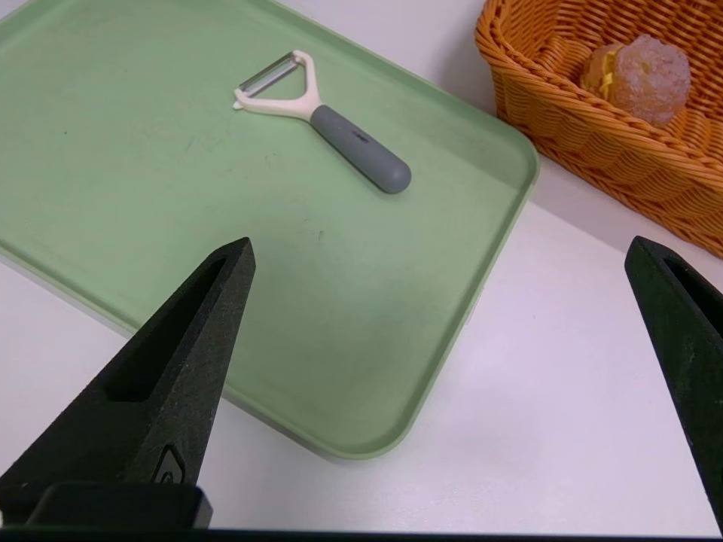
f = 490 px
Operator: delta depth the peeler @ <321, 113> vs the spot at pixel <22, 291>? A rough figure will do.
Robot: 0.05 m
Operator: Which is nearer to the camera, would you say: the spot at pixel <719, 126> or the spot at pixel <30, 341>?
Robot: The spot at pixel <30, 341>
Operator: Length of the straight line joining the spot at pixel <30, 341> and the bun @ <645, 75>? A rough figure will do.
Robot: 0.42 m
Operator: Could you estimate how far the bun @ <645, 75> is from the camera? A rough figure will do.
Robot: 0.33 m
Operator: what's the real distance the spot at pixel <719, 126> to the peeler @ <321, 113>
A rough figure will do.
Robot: 0.33 m
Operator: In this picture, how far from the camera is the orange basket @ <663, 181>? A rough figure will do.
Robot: 0.31 m
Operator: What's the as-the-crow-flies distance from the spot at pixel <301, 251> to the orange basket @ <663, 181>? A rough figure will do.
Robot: 0.24 m
